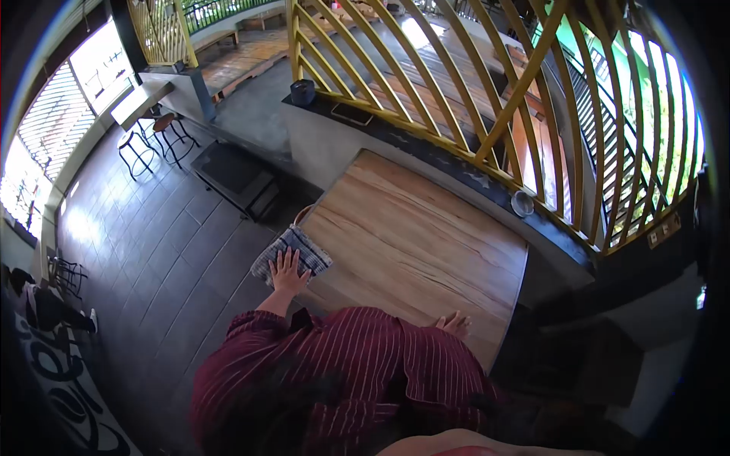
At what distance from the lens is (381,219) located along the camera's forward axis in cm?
78.0

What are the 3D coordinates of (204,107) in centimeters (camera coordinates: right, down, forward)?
(-131.2, -99.9, 151.4)

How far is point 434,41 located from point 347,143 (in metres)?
0.58

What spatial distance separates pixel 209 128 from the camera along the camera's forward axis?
1.66 meters

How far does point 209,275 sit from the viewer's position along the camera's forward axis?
136.1 cm

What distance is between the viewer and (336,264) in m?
0.70

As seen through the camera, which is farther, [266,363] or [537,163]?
[537,163]

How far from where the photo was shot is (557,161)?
60.5 cm

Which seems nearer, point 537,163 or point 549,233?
point 537,163

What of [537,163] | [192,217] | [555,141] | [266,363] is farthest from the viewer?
[192,217]

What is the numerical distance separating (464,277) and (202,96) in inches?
86.36

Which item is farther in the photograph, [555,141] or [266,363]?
[555,141]

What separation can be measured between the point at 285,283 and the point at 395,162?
0.60m

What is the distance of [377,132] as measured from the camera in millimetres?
895

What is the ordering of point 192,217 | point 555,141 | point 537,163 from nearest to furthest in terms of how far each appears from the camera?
point 555,141 < point 537,163 < point 192,217

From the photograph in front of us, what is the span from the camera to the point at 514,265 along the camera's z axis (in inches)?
29.48

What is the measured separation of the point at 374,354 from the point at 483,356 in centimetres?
59.9

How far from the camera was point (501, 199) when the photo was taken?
77.8cm

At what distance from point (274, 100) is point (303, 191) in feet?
2.61

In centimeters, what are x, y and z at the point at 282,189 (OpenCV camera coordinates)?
(-56.6, -25.7, 170.2)

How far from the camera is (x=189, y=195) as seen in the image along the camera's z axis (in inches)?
68.59

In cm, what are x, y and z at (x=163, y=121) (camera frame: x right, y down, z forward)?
(-189.4, -99.7, 152.3)

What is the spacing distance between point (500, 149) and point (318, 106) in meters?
1.02
